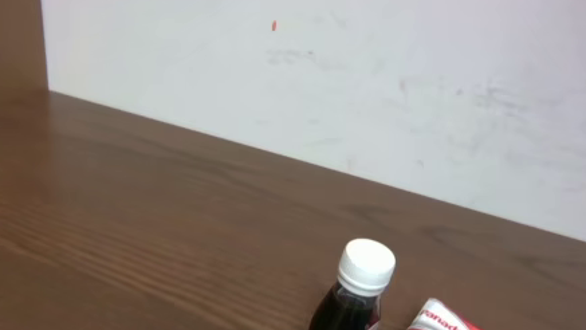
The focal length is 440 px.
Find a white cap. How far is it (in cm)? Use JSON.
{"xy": [365, 268], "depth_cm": 23.9}
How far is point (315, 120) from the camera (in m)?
0.59
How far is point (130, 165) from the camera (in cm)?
53.1
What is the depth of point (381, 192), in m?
0.58
